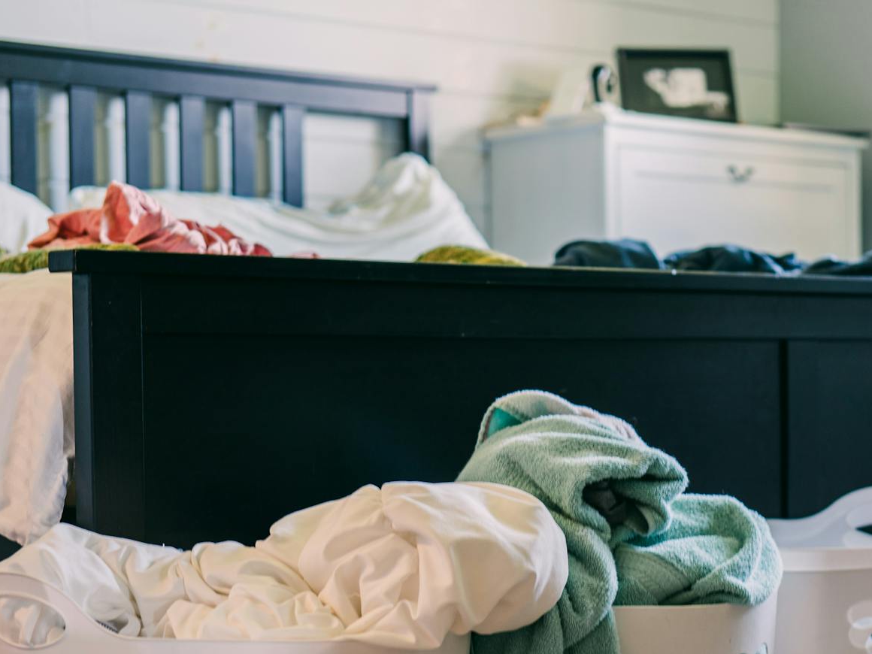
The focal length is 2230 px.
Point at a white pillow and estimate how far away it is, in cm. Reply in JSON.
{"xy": [346, 224], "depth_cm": 421.4}
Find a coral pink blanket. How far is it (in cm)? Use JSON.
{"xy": [140, 227], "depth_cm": 294.3}
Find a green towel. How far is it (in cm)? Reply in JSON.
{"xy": [576, 643], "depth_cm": 228.0}
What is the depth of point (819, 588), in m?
2.53
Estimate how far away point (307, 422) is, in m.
2.54
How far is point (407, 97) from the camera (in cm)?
471.6
